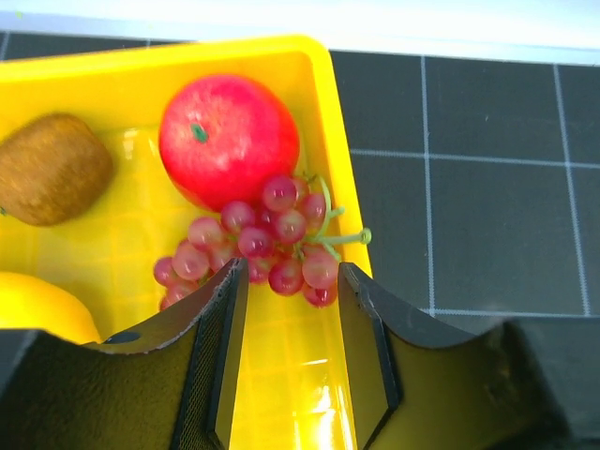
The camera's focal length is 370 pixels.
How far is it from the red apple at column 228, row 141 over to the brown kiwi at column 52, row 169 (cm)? Roughly 10.6 centimetres
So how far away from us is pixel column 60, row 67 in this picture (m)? Roughly 0.201 metres
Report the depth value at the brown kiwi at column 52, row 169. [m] Roughly 0.203 metres
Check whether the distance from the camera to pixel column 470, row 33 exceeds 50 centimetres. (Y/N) N
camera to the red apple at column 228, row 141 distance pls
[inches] Roughly 7.2 inches
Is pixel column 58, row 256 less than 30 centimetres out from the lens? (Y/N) Y
